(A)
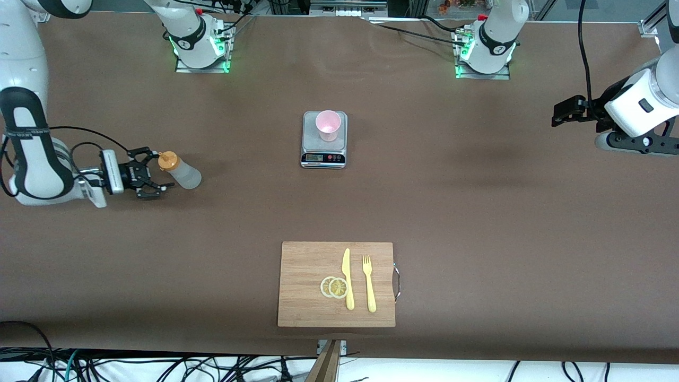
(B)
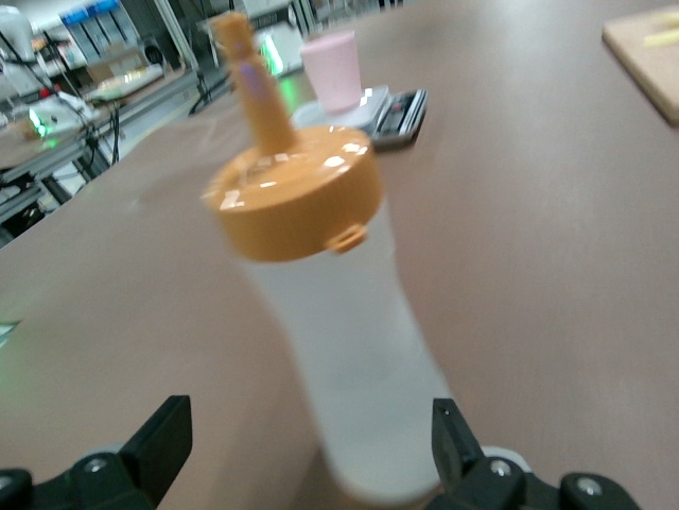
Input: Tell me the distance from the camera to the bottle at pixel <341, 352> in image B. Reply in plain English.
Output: That's 174 millimeters.
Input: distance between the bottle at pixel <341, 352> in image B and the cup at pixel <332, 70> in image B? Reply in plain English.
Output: Close to 439 millimeters.
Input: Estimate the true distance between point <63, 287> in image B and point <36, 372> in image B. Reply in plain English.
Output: Straight line: 143 millimeters.
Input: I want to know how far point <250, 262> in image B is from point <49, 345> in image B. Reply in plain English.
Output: The distance is about 348 millimeters.
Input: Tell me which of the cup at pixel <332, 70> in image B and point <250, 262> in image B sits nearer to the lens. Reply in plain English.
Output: Point <250, 262> in image B is in front.
